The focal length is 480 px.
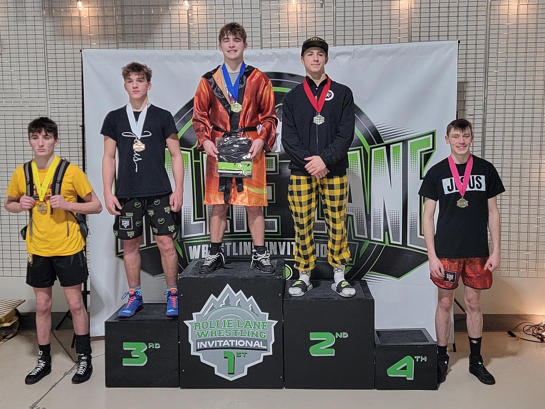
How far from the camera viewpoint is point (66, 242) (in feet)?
10.4

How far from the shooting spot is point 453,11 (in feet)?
13.0

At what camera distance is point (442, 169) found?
10.3 feet

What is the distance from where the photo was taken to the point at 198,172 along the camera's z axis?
13.0 ft

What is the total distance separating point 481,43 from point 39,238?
12.2ft

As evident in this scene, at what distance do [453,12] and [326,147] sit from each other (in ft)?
6.10

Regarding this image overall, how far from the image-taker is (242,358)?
3.16 meters

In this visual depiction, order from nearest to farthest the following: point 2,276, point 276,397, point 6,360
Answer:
point 276,397 → point 6,360 → point 2,276

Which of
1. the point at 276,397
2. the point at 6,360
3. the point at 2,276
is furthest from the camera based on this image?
the point at 2,276

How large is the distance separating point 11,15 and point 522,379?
16.2ft

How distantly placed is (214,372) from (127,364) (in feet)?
1.92

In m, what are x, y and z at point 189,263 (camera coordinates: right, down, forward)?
(-0.66, 0.47, 3.82)

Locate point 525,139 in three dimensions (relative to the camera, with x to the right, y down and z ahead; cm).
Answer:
(212, -54, 401)

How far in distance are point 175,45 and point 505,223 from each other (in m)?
3.22

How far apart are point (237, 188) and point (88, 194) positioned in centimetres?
100

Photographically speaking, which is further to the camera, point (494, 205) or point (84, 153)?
point (84, 153)

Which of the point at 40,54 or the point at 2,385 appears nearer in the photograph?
the point at 2,385

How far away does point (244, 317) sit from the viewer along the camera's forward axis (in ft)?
10.3

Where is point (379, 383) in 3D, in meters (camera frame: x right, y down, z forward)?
(0.70, 1.17, 3.13)

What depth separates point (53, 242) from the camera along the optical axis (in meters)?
3.14

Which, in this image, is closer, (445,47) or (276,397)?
(276,397)

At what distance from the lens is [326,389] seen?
315 cm

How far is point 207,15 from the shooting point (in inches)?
161
